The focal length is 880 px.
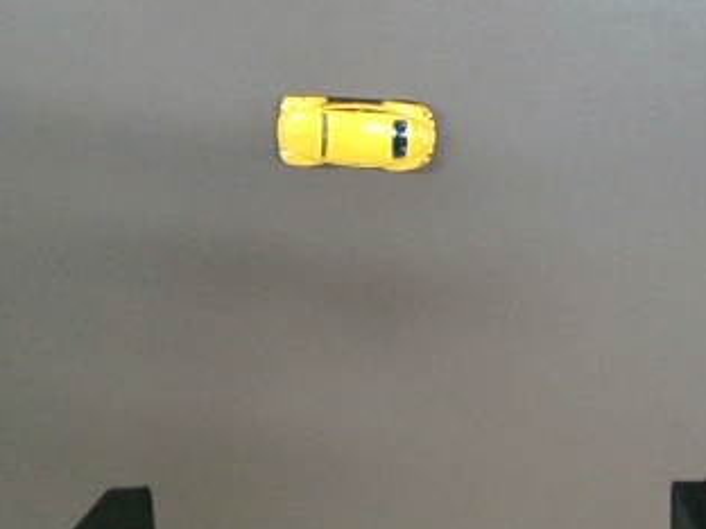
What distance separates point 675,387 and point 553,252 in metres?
0.13

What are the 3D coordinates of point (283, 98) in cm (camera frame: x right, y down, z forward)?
(-4.7, -11.5, 60.7)

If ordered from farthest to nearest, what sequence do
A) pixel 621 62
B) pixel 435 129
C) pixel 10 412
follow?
1. pixel 10 412
2. pixel 435 129
3. pixel 621 62

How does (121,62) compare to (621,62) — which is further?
(121,62)

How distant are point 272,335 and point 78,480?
0.20m

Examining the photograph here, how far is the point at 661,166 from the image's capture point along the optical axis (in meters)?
0.56

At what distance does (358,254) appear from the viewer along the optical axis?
0.62 meters

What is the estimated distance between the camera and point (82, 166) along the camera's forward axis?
65.0 cm

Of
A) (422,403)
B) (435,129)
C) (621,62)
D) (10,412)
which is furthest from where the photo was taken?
(10,412)

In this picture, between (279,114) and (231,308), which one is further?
(231,308)

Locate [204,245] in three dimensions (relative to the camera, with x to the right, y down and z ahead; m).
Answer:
(-0.104, -0.015, 0.646)

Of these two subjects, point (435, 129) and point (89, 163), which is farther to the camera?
point (89, 163)

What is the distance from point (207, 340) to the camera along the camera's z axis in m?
0.66

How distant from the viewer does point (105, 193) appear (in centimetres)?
65.2

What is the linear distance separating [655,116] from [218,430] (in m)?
0.39

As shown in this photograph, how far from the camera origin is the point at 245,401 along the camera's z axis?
669mm

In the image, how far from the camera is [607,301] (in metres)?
0.59

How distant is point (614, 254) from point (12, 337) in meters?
0.45

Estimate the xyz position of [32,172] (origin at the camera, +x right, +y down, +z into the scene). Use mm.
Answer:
(-228, -67, 660)

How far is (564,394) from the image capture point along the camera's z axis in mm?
616

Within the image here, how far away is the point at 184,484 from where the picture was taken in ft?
2.28

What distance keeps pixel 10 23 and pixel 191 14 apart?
0.13 m

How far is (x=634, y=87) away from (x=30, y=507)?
1.811 feet
